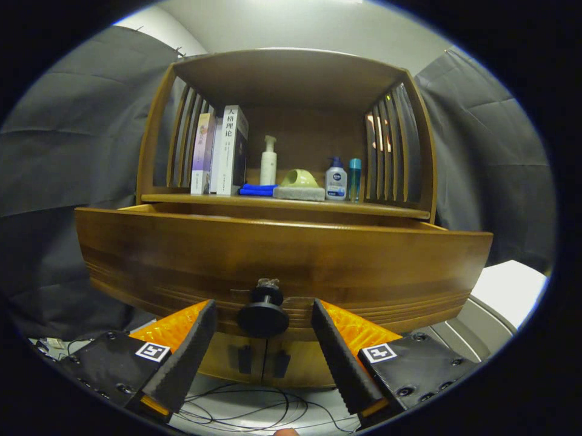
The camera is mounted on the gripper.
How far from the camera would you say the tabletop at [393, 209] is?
Estimated at 306 millimetres.
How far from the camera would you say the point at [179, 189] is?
Estimated at 440 millimetres.
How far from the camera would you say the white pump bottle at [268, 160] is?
Estimated at 534 millimetres.
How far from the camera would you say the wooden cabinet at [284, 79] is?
Estimated at 415 millimetres.
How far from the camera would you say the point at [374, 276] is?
Estimated at 147 millimetres.
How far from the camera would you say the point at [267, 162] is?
Estimated at 534 millimetres.
